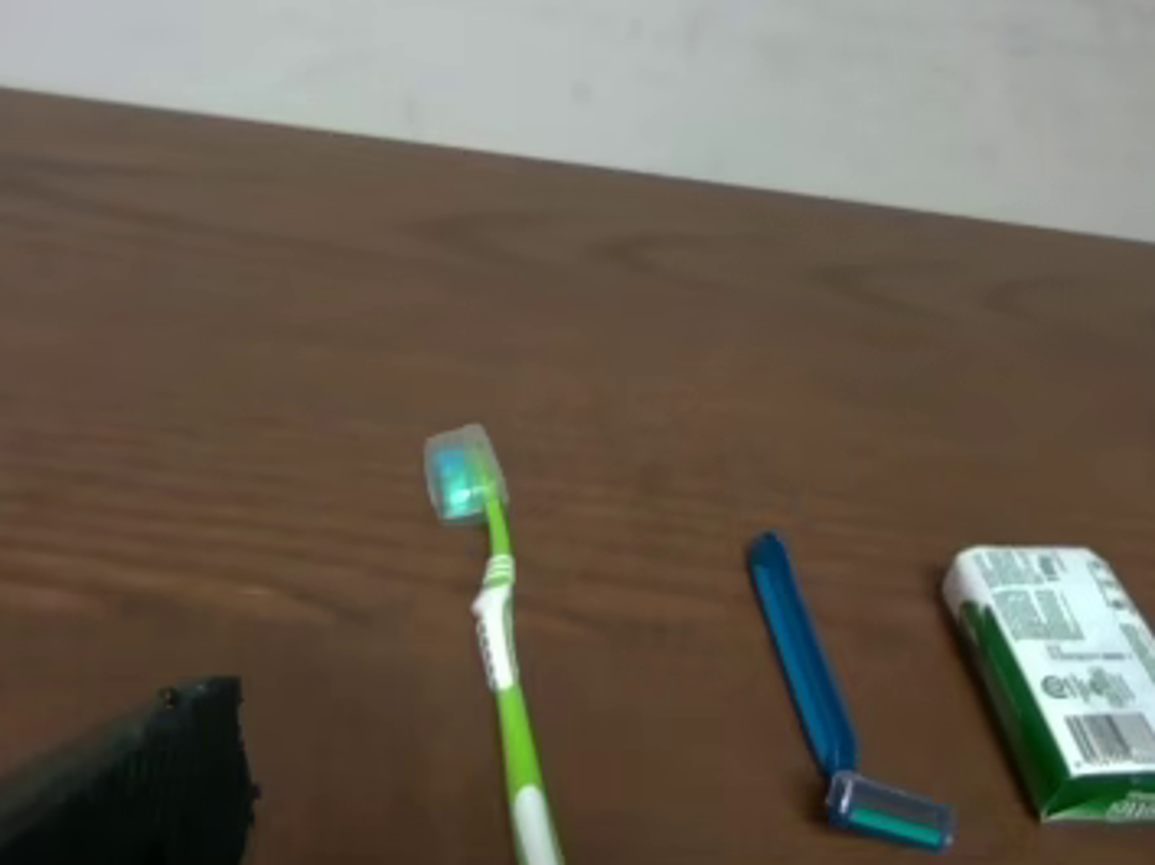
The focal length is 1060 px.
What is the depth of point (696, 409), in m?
0.428
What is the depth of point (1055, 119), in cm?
62.5
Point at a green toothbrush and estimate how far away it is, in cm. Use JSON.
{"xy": [468, 487], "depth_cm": 34.5}
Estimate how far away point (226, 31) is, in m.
0.542
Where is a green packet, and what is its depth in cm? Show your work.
Position in the image: (1104, 726)
Edge pixels: (1016, 550), (1152, 822)
Apparent size = sqrt((1152 - 1016)^2 + (822 - 550)^2) = 304 px
Actual size: about 8.6 cm
Depth = focal length * actual size / apparent size = 1060 * 8.6 / 304 = 30.0 cm
